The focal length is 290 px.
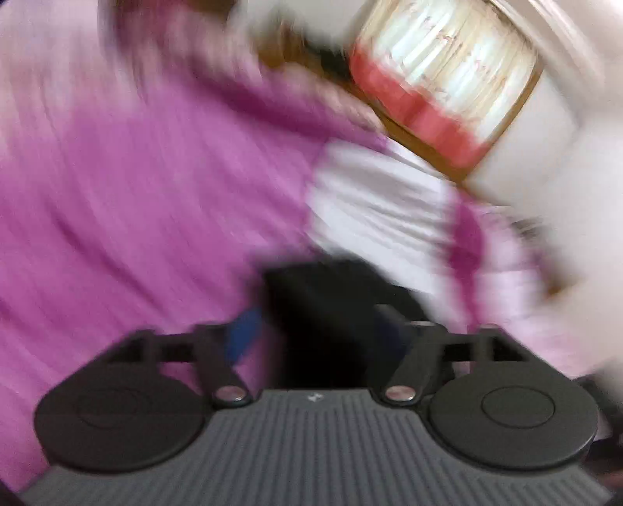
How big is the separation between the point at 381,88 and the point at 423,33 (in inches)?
28.62

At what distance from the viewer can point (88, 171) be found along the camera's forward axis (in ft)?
0.708

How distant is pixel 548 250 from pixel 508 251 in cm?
209.4

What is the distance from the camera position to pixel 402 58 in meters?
2.171

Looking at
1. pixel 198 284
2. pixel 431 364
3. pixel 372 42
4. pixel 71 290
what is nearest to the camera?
pixel 431 364

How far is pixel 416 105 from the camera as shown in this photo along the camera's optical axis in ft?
7.604

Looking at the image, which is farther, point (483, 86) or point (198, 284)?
point (483, 86)

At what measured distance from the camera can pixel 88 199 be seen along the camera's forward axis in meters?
0.194

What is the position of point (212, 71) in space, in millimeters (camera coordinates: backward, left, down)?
(-594, 258, -418)

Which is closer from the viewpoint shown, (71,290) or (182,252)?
(71,290)

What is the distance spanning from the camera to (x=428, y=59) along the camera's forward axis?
214.0cm

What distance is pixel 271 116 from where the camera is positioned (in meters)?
0.630

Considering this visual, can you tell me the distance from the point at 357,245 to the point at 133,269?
33.1 cm

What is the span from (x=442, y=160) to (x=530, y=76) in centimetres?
151.2

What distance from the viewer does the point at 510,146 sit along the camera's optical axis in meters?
2.370

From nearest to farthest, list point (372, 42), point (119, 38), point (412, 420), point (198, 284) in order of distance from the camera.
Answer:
point (412, 420) → point (198, 284) → point (119, 38) → point (372, 42)

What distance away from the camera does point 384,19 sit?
6.645 feet

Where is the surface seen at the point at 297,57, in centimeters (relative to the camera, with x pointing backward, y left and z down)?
(-214.0, 16.7, -157.7)

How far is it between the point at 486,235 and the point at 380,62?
2.213 meters

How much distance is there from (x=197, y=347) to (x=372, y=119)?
0.862 metres

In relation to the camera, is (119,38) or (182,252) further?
(119,38)

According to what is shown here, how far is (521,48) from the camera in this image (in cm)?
191.8

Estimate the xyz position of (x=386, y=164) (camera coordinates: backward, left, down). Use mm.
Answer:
(-655, -164, -180)
